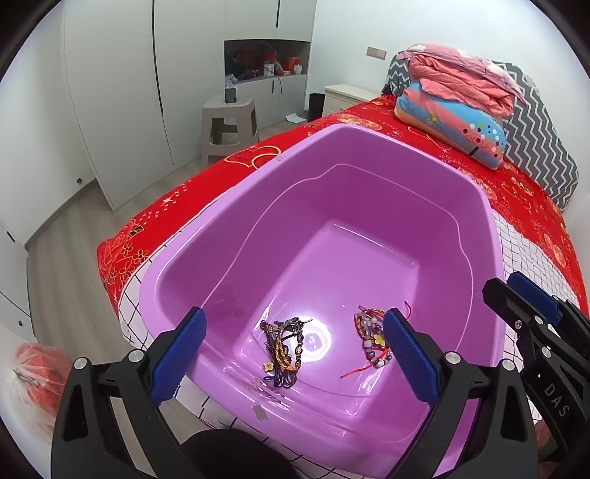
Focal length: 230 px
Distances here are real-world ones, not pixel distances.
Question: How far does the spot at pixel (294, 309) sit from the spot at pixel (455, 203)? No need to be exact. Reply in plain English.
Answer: In the real scene, the spot at pixel (455, 203) and the spot at pixel (294, 309) are separated by 0.29 m, point to point.

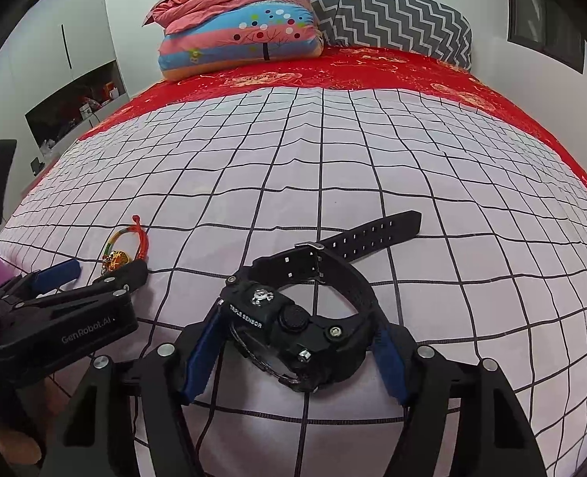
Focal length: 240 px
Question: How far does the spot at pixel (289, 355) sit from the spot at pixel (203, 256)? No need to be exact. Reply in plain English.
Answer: In the real scene, the spot at pixel (203, 256) and the spot at pixel (289, 355) are separated by 0.09 m, point to point.

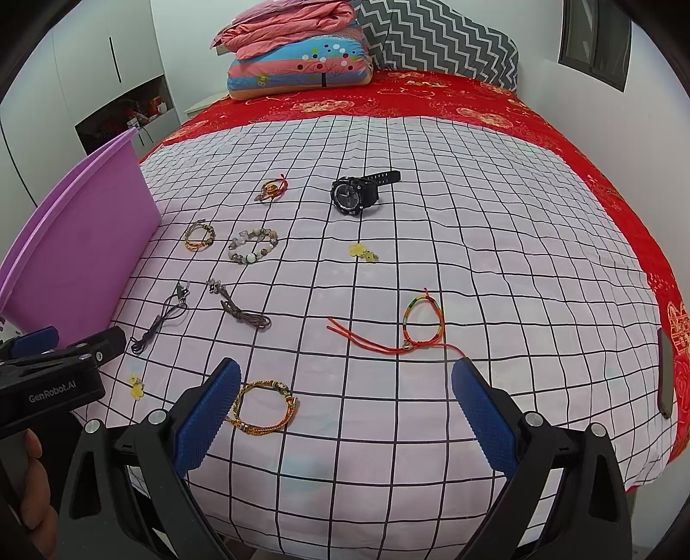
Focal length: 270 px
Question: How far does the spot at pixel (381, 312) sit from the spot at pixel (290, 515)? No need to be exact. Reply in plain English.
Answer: In the real scene, the spot at pixel (290, 515) and the spot at pixel (381, 312) are separated by 0.21 m, point to point.

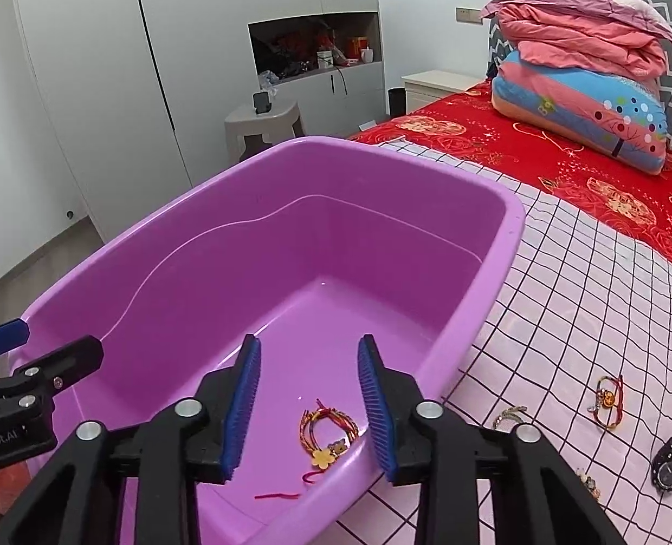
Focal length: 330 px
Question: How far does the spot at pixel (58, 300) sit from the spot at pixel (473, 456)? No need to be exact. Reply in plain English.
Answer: In the real scene, the spot at pixel (473, 456) and the spot at pixel (58, 300) are separated by 0.28 m, point to point.

